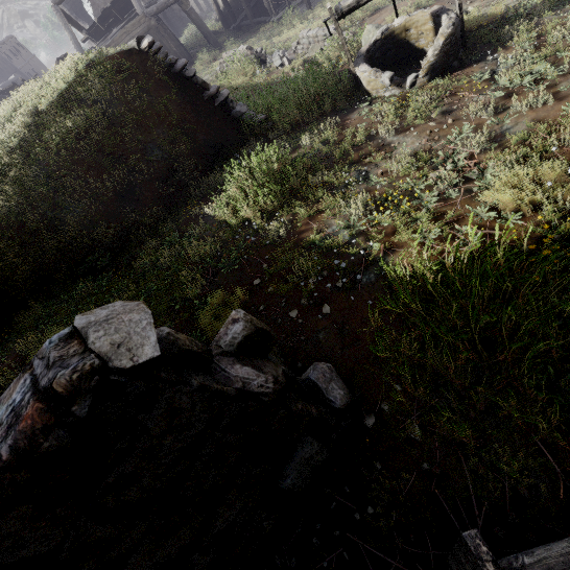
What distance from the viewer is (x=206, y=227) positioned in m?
6.03

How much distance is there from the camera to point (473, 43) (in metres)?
6.67

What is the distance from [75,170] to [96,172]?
359mm

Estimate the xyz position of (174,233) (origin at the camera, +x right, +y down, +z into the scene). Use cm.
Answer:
(-207, -97, 612)

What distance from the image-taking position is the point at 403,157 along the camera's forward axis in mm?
5145

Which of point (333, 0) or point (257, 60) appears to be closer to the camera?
point (257, 60)

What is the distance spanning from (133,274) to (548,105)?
6.82m

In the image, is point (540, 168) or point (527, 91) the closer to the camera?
point (540, 168)

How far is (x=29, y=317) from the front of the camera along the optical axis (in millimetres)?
5596

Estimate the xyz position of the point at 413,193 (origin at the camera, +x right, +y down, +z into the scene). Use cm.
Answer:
(176, -126, 462)

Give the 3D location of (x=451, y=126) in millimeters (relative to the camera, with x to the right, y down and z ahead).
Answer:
(2630, -2512, 5330)

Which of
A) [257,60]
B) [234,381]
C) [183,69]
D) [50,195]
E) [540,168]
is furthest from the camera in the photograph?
[257,60]

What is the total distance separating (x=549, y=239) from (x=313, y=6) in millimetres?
19909

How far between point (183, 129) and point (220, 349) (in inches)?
255

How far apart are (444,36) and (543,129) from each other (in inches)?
124

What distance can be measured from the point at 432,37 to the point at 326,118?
9.01 feet

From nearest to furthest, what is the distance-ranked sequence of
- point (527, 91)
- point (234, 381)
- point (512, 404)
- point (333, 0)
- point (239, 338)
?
1. point (234, 381)
2. point (239, 338)
3. point (512, 404)
4. point (527, 91)
5. point (333, 0)

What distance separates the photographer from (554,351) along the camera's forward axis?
2.47 m

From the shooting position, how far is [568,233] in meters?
3.21

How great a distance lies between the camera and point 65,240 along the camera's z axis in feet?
20.6

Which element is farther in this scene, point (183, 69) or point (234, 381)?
point (183, 69)

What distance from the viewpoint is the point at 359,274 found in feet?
13.2

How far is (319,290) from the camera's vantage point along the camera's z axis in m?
4.09
